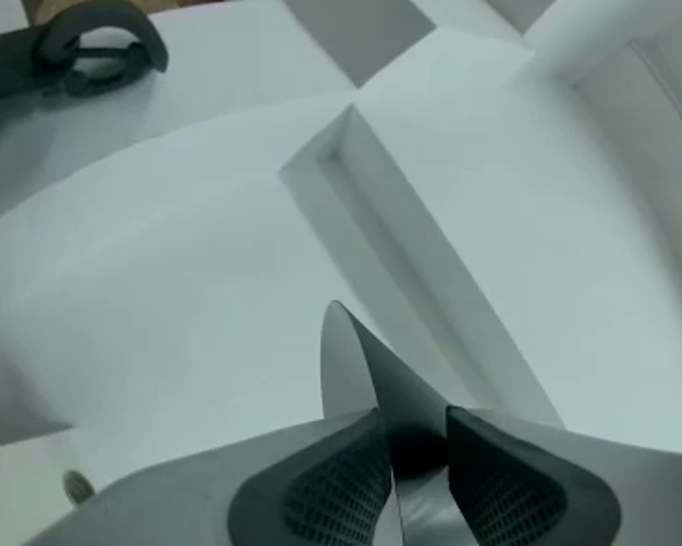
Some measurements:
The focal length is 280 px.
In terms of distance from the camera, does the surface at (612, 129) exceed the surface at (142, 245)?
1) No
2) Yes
2

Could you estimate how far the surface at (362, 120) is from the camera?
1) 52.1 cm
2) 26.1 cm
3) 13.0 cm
1

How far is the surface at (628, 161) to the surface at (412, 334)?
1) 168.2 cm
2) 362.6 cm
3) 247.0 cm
1

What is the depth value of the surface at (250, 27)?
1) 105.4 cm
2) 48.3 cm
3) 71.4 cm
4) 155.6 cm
2

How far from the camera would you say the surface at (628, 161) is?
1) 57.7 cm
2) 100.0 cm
2

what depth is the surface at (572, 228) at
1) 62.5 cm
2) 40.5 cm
1

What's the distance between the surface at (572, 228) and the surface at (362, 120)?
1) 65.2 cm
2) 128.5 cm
1

